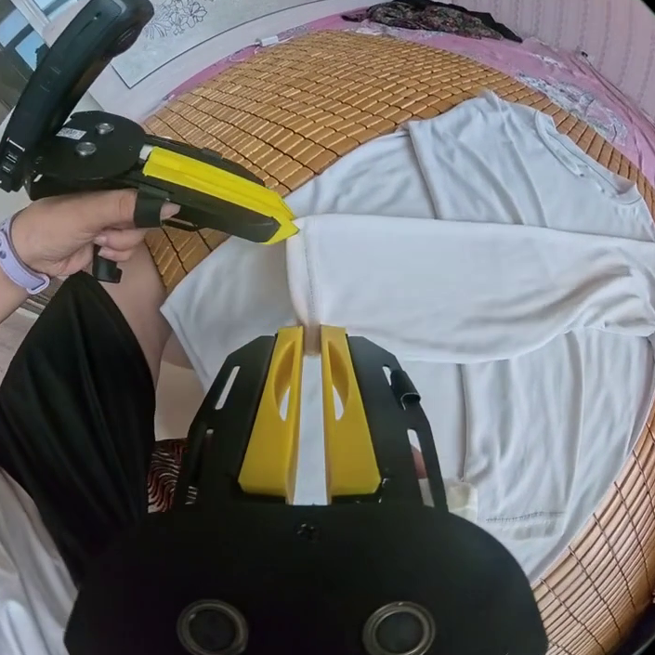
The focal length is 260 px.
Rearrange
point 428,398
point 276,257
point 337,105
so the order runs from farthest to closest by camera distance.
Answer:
point 337,105, point 276,257, point 428,398

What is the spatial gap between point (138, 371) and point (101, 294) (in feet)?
0.317

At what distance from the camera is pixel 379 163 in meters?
0.263

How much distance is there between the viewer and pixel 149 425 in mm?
248

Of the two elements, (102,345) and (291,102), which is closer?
(102,345)

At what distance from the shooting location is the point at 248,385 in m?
0.084

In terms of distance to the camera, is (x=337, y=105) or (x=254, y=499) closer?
(x=254, y=499)

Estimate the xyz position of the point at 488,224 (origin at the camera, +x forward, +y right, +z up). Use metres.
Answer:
(0.212, 0.154, 0.097)

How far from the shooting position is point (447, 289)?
204 millimetres

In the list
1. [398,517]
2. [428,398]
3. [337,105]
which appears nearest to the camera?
[398,517]

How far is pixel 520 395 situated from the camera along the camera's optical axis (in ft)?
0.568

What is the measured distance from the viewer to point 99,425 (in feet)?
0.580

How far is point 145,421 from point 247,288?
0.194m

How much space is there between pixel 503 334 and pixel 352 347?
15.4 cm

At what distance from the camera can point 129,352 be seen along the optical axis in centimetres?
23.4

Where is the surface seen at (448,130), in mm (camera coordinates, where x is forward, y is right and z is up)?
(273, 166, 262)

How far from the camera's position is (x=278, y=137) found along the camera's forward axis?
32.8 centimetres

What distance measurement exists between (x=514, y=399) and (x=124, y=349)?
0.373m

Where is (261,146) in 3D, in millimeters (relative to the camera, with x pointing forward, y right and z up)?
(329, -95, 271)

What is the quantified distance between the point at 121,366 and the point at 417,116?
1.667ft

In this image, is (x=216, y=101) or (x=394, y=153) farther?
(x=216, y=101)

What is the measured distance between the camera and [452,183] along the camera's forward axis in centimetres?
23.6

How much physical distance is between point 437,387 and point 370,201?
7.49 inches
